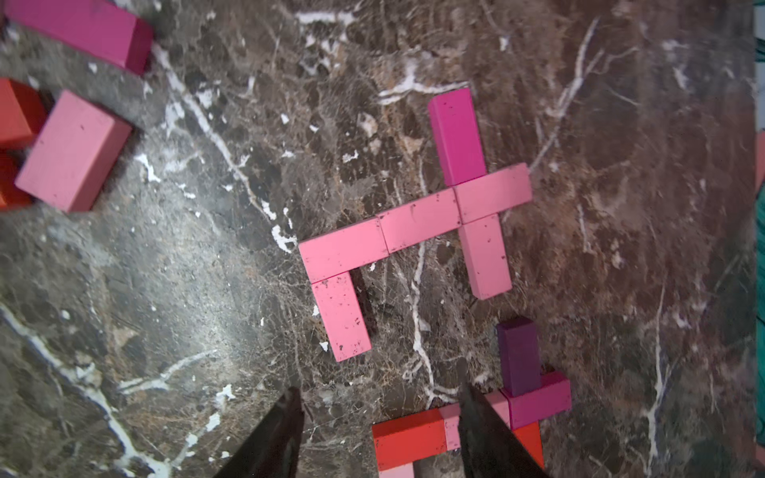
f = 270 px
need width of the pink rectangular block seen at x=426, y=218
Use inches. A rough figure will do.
1 inch

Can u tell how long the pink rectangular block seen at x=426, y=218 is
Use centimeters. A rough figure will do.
6 centimeters

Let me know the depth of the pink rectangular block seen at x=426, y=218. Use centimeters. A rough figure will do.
20 centimeters

